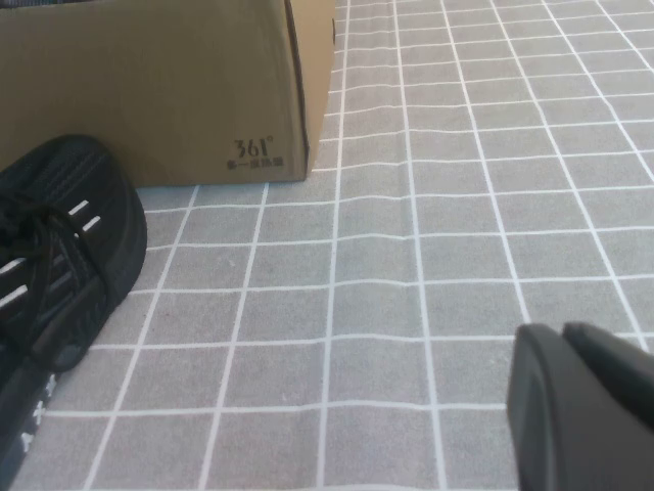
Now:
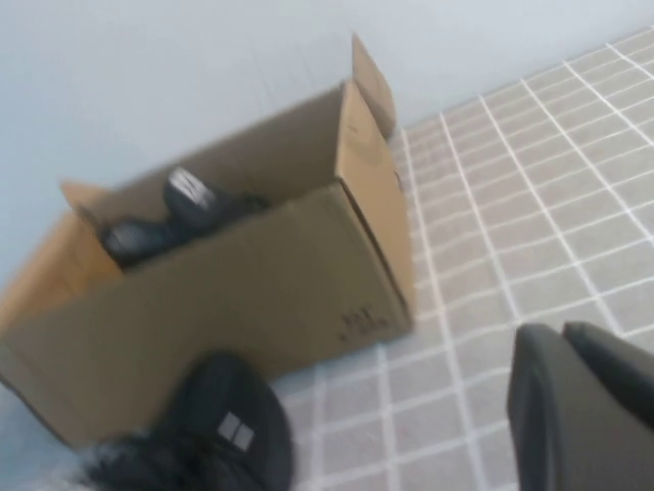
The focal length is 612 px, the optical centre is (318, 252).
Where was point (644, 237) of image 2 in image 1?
[551, 156]
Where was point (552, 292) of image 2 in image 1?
[451, 180]
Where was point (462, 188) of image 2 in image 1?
[394, 62]
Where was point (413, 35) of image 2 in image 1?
out of view
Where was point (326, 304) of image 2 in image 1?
[224, 120]
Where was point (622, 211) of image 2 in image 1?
[539, 128]
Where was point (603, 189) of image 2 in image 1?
[528, 104]
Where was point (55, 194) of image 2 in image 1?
out of view
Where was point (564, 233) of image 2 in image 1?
[479, 132]
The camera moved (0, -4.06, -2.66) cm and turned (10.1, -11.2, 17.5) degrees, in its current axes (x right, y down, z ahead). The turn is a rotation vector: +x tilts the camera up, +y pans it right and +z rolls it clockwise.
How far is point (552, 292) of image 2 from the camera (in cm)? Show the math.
Same point in image 1: (451, 180)
Lens distortion: small
Without the rotation = (451, 180) rotated by (-10.1, 11.2, -17.5) degrees = (566, 229)
Shift in y = 229 − 292 = -63 px
Pixels from centre = 229 − 252 = -23 px
Depth = (focal length × move down − pixels from centre × move ahead) ÷ shift = (612 × (-4.06) − (-23) × (-2.66)) ÷ (-63) = (-2484.72 − 61.18) ÷ (-63) = -2545.9 ÷ (-63) = 40.4 cm
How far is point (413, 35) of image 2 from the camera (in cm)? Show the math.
Same point in image 1: out of view, so can't triangulate
Depth ≈ 69.8 cm
